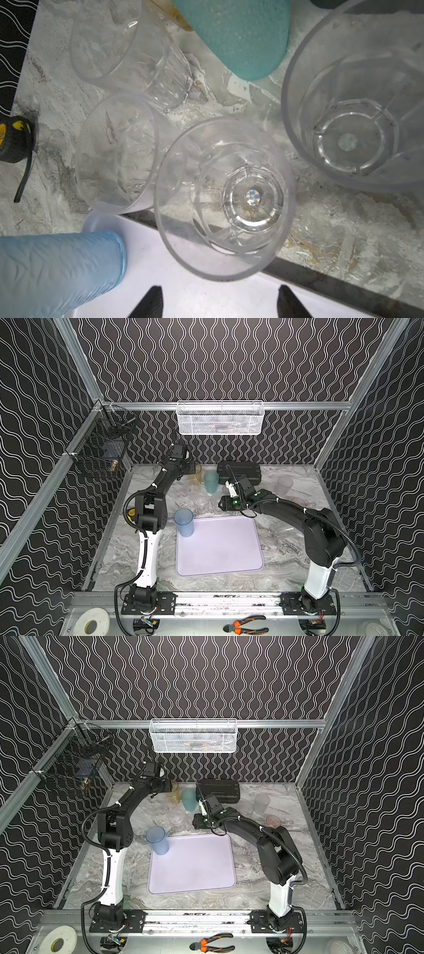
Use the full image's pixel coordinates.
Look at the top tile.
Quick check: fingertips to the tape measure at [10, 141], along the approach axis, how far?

25.7 cm

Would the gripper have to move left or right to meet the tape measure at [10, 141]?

Left

